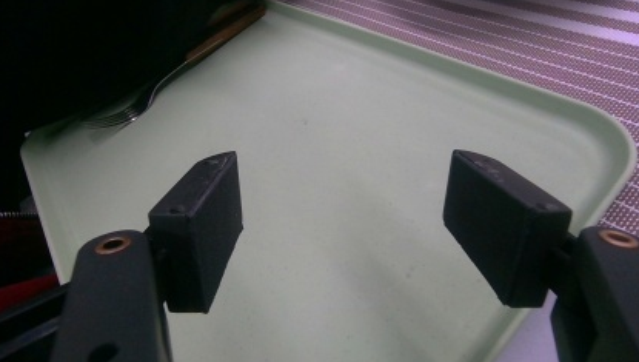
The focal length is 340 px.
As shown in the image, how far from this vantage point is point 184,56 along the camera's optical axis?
312 mm

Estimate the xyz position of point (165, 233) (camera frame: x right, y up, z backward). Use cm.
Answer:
(-3.4, -1.1, -7.3)

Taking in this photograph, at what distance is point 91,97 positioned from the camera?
28.8 cm

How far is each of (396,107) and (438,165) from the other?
0.055m

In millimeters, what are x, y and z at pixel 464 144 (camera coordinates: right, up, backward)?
(83, 21, -191)

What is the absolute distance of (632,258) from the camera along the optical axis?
6.1 cm

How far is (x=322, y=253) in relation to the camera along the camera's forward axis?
174 millimetres

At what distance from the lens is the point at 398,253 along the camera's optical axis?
163 millimetres

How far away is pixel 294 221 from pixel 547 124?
15.1 centimetres

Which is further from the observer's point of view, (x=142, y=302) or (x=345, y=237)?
(x=345, y=237)

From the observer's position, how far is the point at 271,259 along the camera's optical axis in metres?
0.179

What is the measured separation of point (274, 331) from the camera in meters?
0.157

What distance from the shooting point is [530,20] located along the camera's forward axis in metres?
0.244

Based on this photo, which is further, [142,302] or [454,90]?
[454,90]

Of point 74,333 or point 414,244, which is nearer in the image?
point 74,333

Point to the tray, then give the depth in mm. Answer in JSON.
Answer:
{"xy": [341, 113], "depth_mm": 231}

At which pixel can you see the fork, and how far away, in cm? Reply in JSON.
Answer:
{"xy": [139, 102], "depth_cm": 30.2}

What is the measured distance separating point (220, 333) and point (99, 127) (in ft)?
0.776

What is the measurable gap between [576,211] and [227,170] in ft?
0.513
